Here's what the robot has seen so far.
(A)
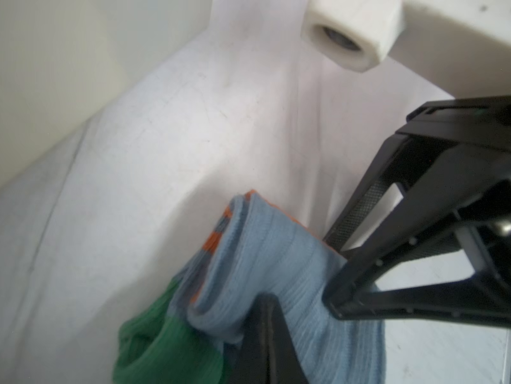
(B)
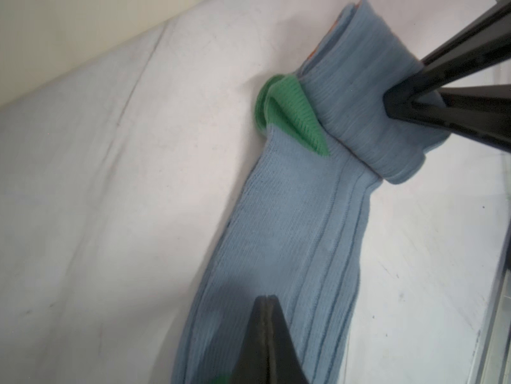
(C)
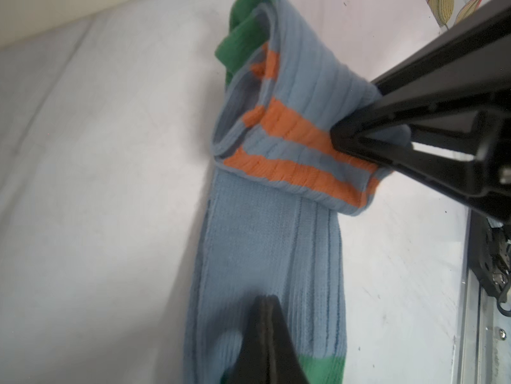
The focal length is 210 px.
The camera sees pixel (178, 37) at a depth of 10.9cm.
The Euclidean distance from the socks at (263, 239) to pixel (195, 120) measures 6.3cm.
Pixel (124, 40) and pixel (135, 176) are 5.8cm apart.
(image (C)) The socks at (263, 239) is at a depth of 10.6cm.
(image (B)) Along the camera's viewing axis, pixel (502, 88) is 10.6cm out.
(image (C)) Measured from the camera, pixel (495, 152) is 7.2cm away.
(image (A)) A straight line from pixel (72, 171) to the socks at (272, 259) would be 9.3cm long.
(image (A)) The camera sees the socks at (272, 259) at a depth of 9.0cm.
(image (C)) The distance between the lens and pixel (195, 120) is 10.5cm.
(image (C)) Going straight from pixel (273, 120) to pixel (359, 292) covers 11.9cm.
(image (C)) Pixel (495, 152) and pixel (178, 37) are 14.4cm apart.
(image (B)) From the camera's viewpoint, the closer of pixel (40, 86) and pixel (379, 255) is pixel (40, 86).
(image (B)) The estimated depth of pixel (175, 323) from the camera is 10.0cm.
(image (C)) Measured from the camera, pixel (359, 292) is 13.7cm away.
